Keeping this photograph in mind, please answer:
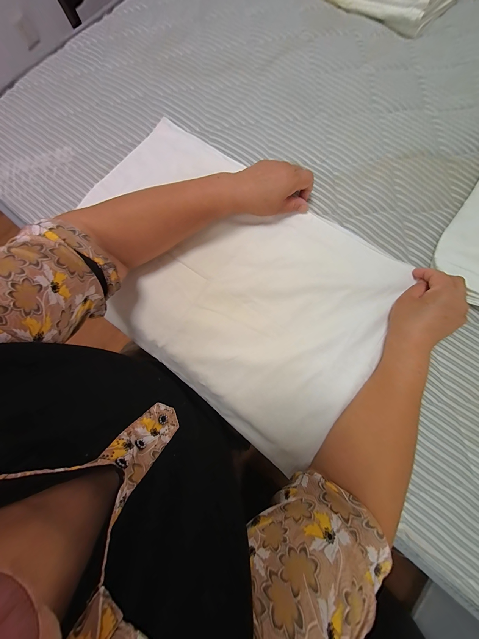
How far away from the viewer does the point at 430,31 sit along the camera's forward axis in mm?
492

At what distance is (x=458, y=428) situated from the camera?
0.32m

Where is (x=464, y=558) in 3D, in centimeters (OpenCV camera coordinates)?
(28.8, 30.5, 28.4)

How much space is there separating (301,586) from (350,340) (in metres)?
0.26

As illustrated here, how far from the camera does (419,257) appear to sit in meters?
0.38

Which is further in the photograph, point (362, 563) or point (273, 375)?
point (273, 375)

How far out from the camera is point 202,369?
33.5 cm

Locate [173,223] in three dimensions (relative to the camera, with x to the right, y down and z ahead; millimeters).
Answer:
(-89, -129, 300)

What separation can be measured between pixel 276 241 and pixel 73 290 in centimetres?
28.1

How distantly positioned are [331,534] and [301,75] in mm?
727

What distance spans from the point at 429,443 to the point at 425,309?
18.9cm

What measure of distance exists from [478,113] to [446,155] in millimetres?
127

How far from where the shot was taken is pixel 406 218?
39.1cm

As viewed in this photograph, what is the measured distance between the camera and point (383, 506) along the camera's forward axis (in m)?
0.24

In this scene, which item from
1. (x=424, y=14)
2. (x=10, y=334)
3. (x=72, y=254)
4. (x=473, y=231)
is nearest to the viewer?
(x=10, y=334)

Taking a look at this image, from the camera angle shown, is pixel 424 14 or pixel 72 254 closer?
pixel 72 254

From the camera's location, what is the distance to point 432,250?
37.5 centimetres

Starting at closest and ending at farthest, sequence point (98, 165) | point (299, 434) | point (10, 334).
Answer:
point (10, 334) → point (299, 434) → point (98, 165)

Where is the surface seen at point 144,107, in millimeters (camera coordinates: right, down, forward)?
(-186, -414, 435)

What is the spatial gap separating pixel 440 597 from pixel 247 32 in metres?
2.06

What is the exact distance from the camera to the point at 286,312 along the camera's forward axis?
339mm

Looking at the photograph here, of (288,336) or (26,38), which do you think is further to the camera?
(26,38)

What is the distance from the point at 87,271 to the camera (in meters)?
0.25
